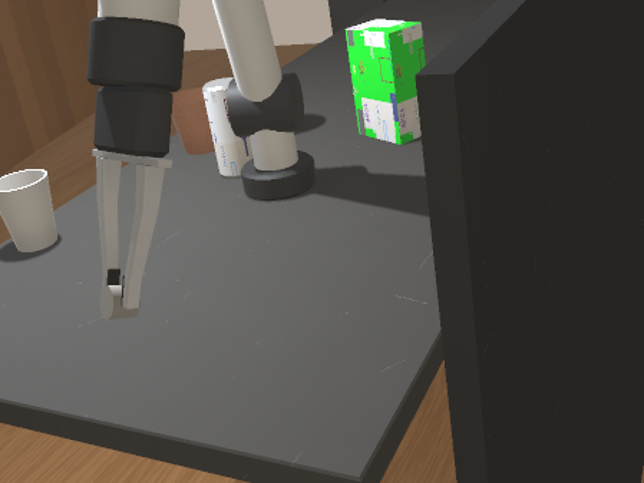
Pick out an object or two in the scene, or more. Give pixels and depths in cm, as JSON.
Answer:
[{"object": "cylinder", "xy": [114, 304], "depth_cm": 59.5}, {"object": "cup", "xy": [192, 122], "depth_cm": 123.7}]

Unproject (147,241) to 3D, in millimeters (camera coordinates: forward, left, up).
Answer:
(580, 126, 0)

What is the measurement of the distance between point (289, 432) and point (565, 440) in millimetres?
300

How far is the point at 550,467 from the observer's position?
715 millimetres

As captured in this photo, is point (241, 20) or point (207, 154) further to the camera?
point (207, 154)

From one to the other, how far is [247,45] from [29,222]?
35.0 cm

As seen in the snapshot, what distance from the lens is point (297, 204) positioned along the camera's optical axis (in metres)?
1.033

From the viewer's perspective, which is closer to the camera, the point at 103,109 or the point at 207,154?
the point at 103,109

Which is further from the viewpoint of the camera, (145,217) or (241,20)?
(241,20)

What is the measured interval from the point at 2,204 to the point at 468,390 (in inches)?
27.68

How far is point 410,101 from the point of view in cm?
116.0

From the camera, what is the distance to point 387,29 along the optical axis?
3.688ft

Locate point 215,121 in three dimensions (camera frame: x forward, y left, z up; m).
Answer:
(1.115, 0.147, 0.167)

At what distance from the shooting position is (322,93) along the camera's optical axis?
1479 millimetres

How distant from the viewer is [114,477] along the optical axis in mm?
1930

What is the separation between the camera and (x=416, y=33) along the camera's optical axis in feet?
3.715

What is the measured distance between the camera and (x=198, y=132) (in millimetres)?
1247

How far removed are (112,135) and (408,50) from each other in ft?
2.096
